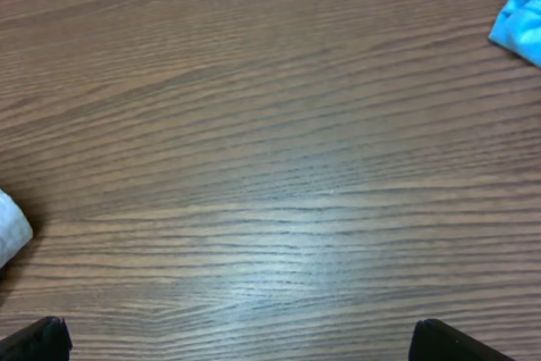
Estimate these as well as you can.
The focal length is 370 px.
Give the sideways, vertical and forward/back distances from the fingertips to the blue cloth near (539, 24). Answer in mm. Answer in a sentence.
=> That's 204 millimeters to the right, 79 millimeters up and 207 millimeters forward.
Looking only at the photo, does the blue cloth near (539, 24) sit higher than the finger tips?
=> Yes.
